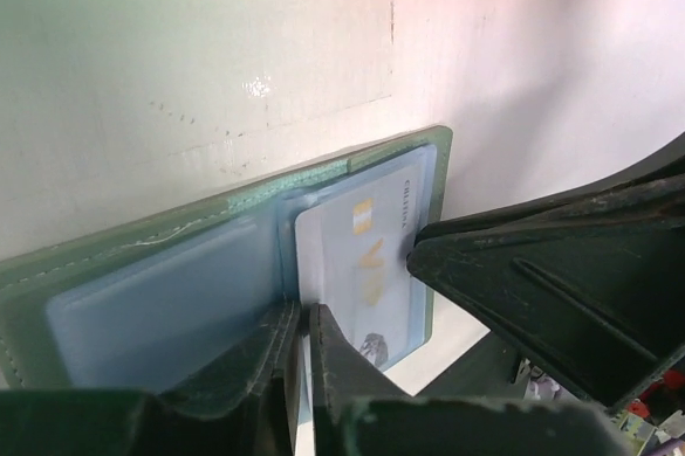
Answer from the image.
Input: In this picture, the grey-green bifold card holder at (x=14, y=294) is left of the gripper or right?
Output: Left
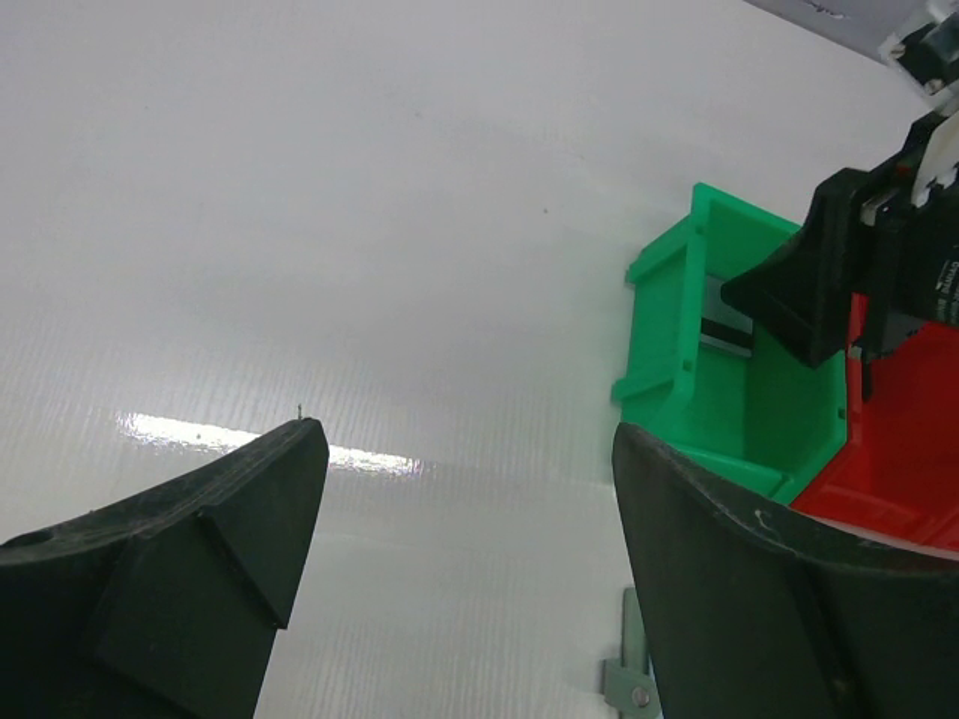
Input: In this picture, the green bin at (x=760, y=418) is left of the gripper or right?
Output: Right
